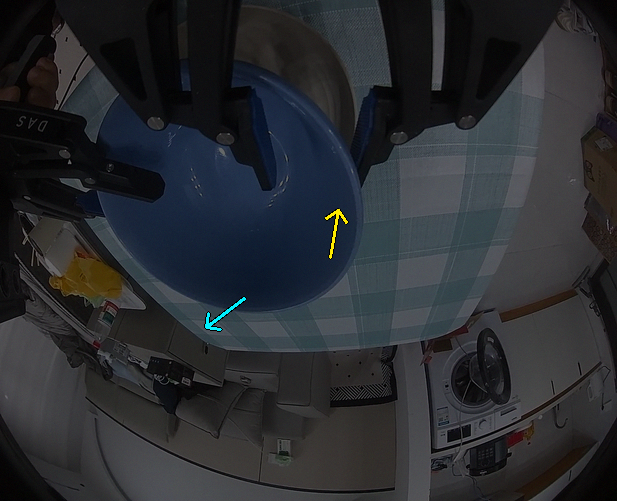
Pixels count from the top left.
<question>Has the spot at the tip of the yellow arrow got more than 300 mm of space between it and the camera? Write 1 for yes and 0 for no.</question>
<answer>0</answer>
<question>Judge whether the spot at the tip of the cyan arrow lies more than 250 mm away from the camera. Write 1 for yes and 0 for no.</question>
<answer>1</answer>
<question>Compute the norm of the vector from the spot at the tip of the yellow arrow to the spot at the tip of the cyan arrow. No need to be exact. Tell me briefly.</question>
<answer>Looks like 523 mm.</answer>
